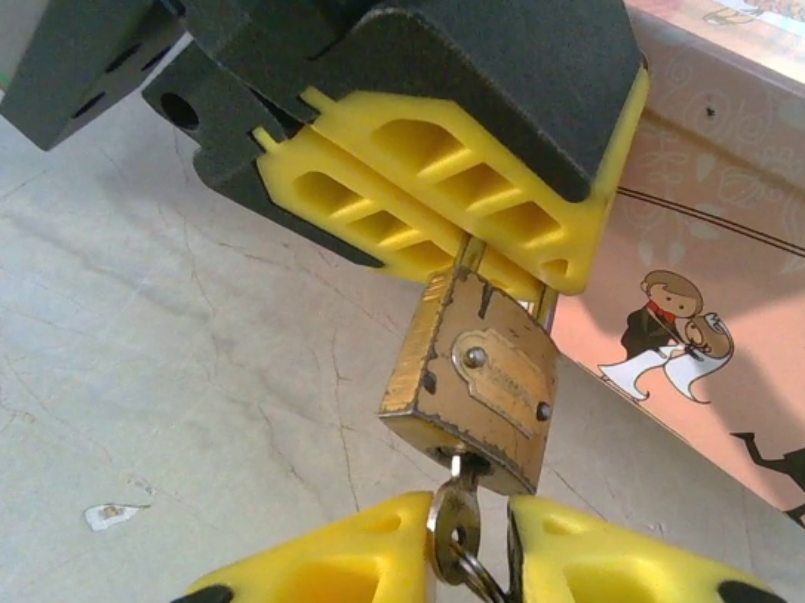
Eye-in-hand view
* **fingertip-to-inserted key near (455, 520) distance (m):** 0.013
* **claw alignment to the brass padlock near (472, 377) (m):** left: 0.000, up: 0.024
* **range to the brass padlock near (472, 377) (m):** 0.088
